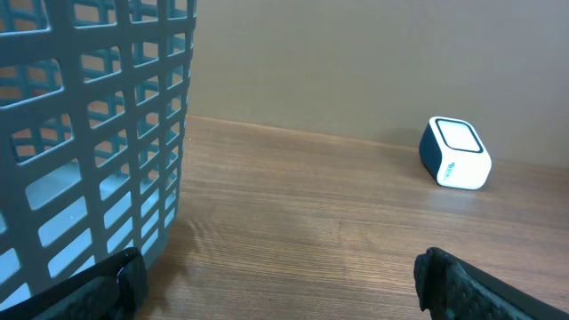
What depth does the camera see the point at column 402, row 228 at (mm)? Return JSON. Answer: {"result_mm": 392}
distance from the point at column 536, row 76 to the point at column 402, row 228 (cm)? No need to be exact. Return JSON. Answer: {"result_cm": 45}
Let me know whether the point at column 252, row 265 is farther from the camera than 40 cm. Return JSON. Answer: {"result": false}
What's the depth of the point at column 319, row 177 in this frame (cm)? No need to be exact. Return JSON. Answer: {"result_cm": 47}
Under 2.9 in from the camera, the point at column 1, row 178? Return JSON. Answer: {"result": false}
